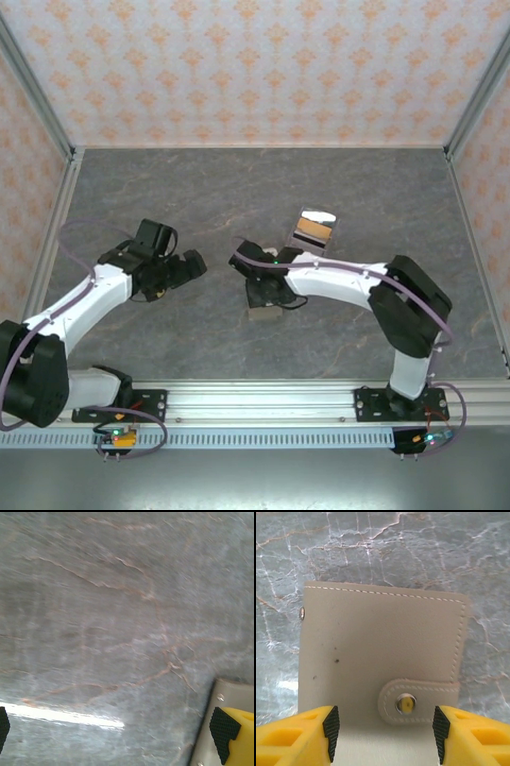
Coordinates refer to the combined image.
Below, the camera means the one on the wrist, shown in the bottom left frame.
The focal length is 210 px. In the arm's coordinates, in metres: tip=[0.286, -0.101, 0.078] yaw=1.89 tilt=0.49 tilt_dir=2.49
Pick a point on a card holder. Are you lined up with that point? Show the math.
Card holder: at (241, 697)
Going straight down, the gripper lands at: (72, 671)
Gap right in the picture ~ 0.175 m
Gap up in the picture ~ -0.051 m
Picture right, in the arm's axes = (cos(yaw), sin(yaw)) = (cos(1.89), sin(1.89)) = (-0.314, 0.949)
Picture up, in the arm's axes = (-sin(yaw), cos(yaw)) = (-0.949, -0.314)
Move = gap right * picture right + gap up * picture up = 0.175 * (-0.314, 0.949) + (-0.051) * (-0.949, -0.314) = (-0.007, 0.182) m
Goal = tip + move = (0.286, -0.101) + (-0.007, 0.182) = (0.279, 0.081) m
Length of the move = sqrt((-0.007)**2 + 0.182**2) = 0.182 m
Lined up (within 0.02 m)? 0.182 >= 0.02, so no
